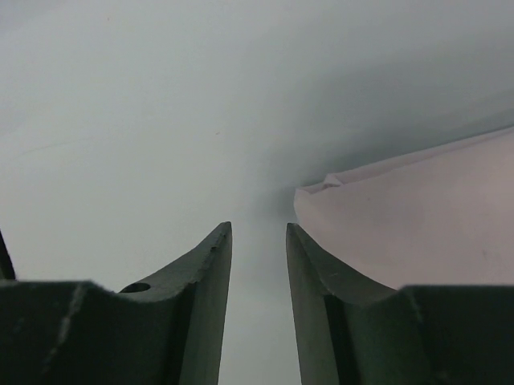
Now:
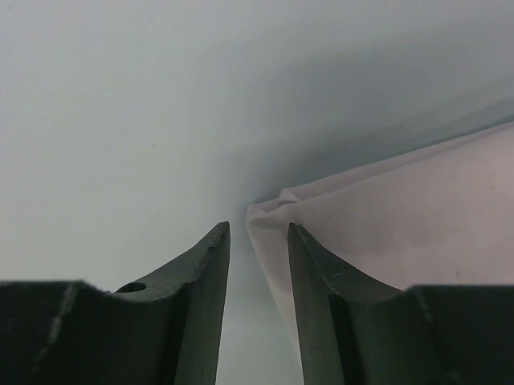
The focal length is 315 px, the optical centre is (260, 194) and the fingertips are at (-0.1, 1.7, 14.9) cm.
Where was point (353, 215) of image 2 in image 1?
[387, 198]
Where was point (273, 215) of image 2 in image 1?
[317, 197]
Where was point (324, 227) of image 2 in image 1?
[361, 209]
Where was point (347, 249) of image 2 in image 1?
[380, 228]
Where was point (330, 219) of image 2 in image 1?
[368, 201]
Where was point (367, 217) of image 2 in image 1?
[398, 200]
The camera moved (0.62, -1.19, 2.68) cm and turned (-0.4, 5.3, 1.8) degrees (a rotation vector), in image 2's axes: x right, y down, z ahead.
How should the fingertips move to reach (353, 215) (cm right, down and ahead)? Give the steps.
Match in image 1: (387, 198)
Lens distortion: small
Without the rotation = (387, 198) rotated by (0.4, -5.3, -1.8) degrees = (354, 192)
Parallax in y = 192 − 215 = -23 px
Pixels from centre = 192 − 194 = -2 px
Depth = (focal length × move down − pixels from centre × move ahead) / parallax = (315 × (-1.19) − (-2) × 2.68) / (-23) = (-374.85 − (-5.36)) / (-23) = -369.49 / (-23) = 16.1 cm
Right of the camera = (x − centre x) × depth / focal length = (353 − 260) × 16.1 / 315 = 4.8 cm
Down from the camera = (y − centre y) × depth / focal length = (215 − 194) × 16.1 / 315 = 1.1 cm
Offset = (right, down, depth) − fingertips = (4.8, 1.1, 16.1) − (-0.1, 1.7, 14.9) = (4.9, -0.6, 1.2) cm
Between the fingers? maybe
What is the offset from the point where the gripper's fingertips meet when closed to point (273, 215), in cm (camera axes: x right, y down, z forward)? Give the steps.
Match in image 1: (317, 197)
Lens distortion: small
Without the rotation = (317, 197) rotated by (0.4, -5.3, -1.8) degrees = (287, 193)
Parallax in y = 193 − 215 = -22 px
Pixels from centre = 193 − 194 = -1 px
Depth = (focal length × move down − pixels from centre × move ahead) / parallax = (315 × (-1.19) − (-1) × 2.68) / (-22) = (-374.85 − (-2.68)) / (-22) = -372.17 / (-22) = 16.9 cm
Right of the camera = (x − centre x) × depth / focal length = (273 − 260) × 16.9 / 315 = 0.7 cm
Down from the camera = (y − centre y) × depth / focal length = (215 − 194) × 16.9 / 315 = 1.1 cm
Offset = (right, down, depth) − fingertips = (0.7, 1.1, 16.9) − (-0.1, 1.7, 14.9) = (0.8, -0.6, 2.0) cm
Between the fingers? no
